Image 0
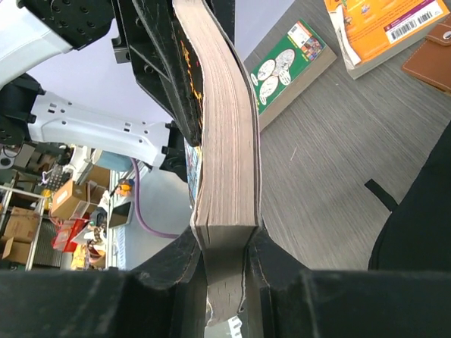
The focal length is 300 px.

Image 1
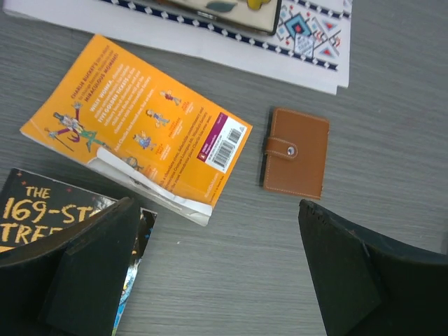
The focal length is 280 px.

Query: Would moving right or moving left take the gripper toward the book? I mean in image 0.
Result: right
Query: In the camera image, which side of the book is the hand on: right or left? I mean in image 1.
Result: right
